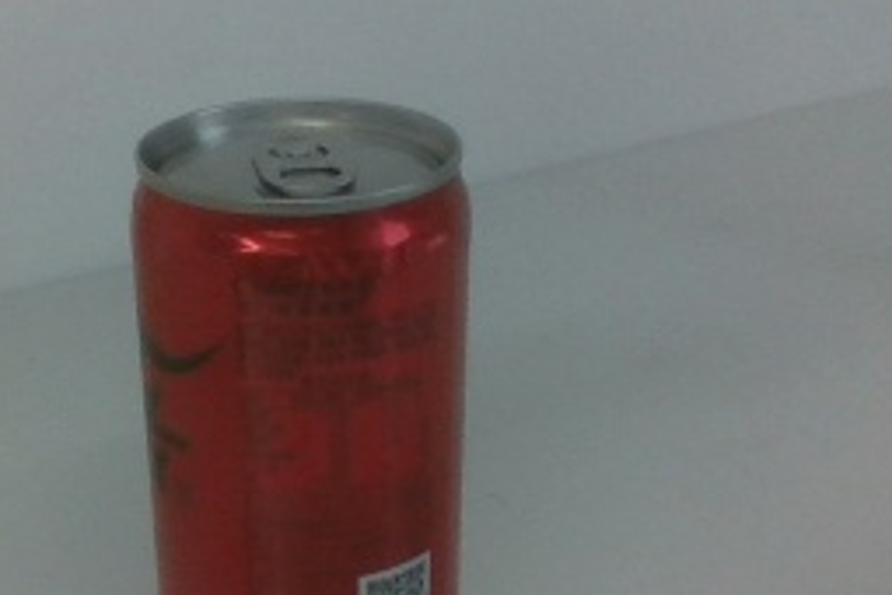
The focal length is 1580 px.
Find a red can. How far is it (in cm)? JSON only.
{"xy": [306, 211], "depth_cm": 23.7}
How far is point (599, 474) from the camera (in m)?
0.479
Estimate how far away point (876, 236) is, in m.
0.645
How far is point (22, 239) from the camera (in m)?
0.591
